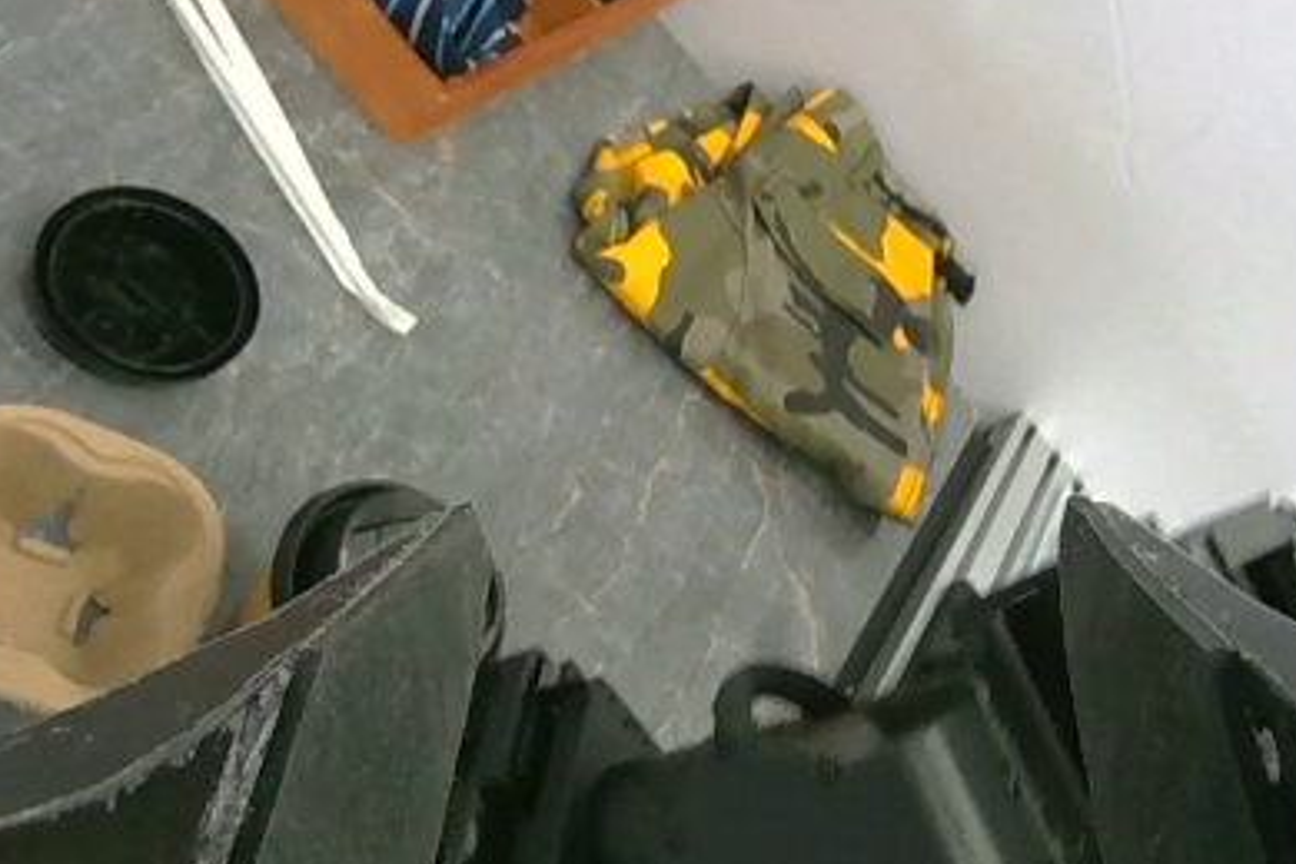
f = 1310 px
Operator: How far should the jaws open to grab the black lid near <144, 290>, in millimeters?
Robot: 89 mm.
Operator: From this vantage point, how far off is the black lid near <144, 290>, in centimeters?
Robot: 54.9 cm.
